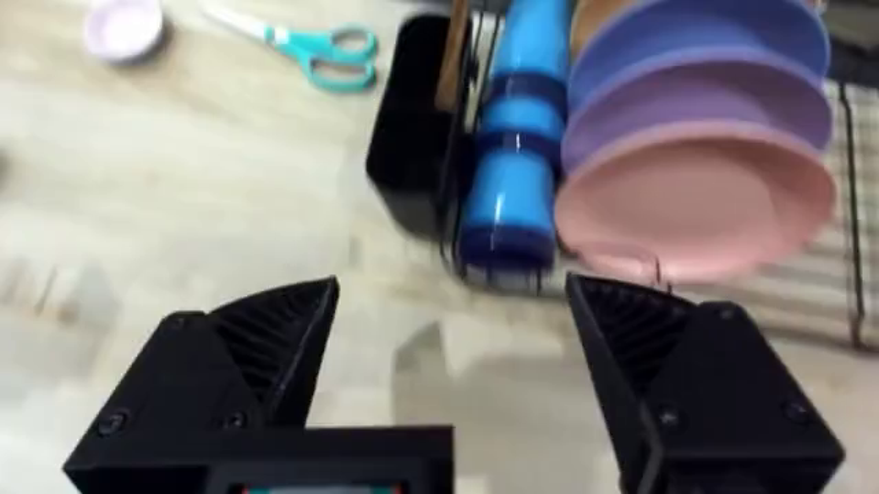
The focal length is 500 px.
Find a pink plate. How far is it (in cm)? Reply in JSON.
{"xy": [701, 199], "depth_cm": 35.4}
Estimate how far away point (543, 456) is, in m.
0.40
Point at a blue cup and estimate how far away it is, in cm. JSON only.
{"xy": [532, 47], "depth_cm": 40.9}
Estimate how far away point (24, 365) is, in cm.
42.2
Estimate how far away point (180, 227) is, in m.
0.46
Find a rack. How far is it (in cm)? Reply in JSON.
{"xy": [806, 297], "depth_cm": 43.6}
